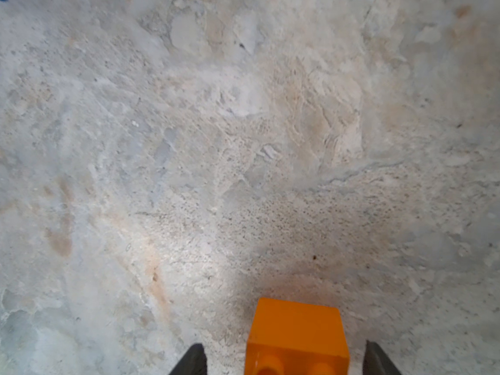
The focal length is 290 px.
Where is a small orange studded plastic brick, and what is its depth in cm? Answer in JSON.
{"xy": [297, 348], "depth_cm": 9.1}
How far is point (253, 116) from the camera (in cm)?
11.0
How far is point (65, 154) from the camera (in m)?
0.116
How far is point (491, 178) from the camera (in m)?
0.107
